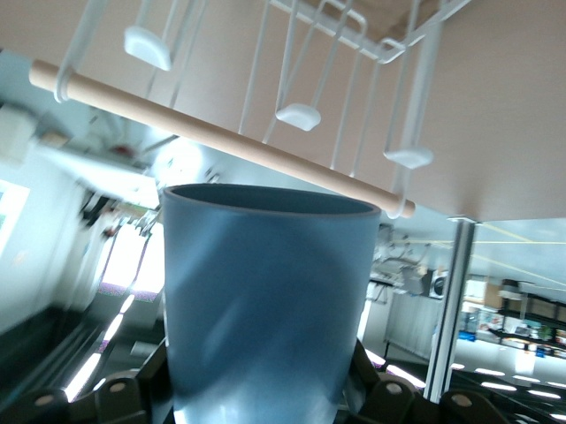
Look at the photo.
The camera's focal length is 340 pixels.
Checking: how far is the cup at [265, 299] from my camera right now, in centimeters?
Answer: 9.3 centimeters
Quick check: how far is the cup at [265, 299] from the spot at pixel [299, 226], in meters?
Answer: 0.022 meters
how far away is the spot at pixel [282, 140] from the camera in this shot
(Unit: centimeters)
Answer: 64.4 centimeters
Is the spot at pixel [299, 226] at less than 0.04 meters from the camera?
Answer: Nope
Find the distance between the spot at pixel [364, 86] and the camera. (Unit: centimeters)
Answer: 40.7 centimeters
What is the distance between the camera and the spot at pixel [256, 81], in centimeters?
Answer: 45.7 centimeters
